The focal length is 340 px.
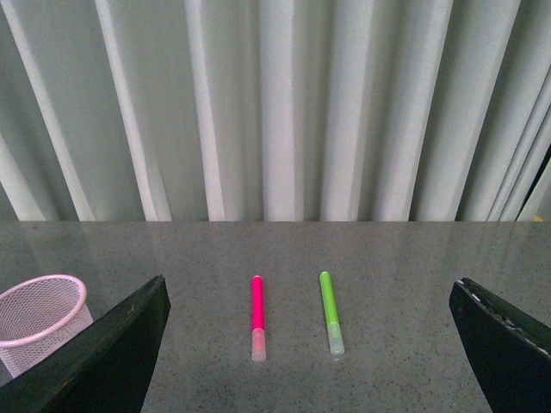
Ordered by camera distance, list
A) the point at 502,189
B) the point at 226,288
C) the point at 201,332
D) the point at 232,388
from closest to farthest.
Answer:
the point at 232,388 < the point at 201,332 < the point at 226,288 < the point at 502,189

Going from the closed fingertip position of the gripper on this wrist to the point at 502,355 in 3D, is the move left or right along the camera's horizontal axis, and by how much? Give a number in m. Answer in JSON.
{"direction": "right", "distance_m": 0.045}

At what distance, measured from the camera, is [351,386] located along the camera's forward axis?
14.15 inches

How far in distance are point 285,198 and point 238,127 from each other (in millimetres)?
154

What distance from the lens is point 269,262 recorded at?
0.549 m

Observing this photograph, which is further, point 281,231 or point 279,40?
point 281,231

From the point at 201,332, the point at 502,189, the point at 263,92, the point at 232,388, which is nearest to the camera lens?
the point at 232,388

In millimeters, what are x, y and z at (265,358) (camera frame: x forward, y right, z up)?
(391, -12, -169)

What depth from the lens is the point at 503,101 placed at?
54.9cm

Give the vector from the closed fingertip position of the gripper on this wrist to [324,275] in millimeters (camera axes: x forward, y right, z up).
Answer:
(399, 62, -72)

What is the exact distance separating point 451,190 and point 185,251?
1.602 ft

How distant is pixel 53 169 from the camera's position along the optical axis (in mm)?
660

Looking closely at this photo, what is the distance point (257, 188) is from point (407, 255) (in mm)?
304

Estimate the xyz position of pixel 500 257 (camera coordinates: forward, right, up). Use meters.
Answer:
(0.557, 0.368, -0.077)

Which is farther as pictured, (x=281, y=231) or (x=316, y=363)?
(x=281, y=231)

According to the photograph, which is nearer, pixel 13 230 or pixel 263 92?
pixel 263 92

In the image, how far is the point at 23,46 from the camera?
0.487 metres

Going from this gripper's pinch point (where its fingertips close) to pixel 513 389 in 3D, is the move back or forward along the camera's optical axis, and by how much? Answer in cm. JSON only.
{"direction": "back", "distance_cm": 2.4}

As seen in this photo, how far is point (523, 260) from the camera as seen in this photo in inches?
21.64

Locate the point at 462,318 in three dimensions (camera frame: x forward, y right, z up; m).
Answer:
(0.093, 0.051, -0.030)

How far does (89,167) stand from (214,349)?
0.422m

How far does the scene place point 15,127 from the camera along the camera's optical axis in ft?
1.934

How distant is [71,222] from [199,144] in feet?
0.989

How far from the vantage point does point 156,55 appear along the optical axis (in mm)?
538

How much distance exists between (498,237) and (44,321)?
0.694 meters

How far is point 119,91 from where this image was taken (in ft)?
1.721

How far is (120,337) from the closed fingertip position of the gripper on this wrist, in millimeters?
50
